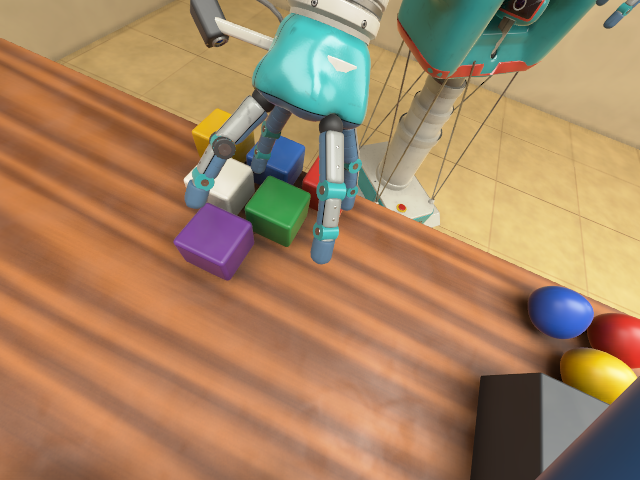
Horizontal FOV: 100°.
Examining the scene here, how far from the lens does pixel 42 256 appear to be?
293 mm

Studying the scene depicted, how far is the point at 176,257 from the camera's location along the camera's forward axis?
31.5cm

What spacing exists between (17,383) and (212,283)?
0.18 metres

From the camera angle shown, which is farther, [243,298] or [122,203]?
[122,203]

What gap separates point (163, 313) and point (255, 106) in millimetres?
232

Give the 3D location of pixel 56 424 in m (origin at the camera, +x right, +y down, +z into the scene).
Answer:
(-0.225, 0.158, 0.230)

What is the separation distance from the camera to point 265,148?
0.875 ft

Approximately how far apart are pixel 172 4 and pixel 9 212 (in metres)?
2.76

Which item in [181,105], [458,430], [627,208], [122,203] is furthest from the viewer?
[627,208]

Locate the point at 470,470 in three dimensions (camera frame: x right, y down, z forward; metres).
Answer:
(0.145, 0.221, 0.258)

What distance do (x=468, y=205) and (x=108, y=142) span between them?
1.70 meters

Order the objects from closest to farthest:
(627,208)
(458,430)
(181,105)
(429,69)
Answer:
(458,430)
(429,69)
(181,105)
(627,208)

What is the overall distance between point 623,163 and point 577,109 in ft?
1.75

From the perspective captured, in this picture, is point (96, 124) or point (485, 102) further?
point (485, 102)

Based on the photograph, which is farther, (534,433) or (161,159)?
(161,159)

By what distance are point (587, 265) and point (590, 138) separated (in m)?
1.31

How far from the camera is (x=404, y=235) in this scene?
1.241ft

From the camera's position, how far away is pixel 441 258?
0.37 meters

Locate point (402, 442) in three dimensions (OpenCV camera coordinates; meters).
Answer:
(0.080, 0.196, 0.261)

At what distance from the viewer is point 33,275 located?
28.3 centimetres

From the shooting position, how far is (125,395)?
0.808ft

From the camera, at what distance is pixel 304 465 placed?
24.2 centimetres

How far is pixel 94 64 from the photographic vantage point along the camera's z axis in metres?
1.70
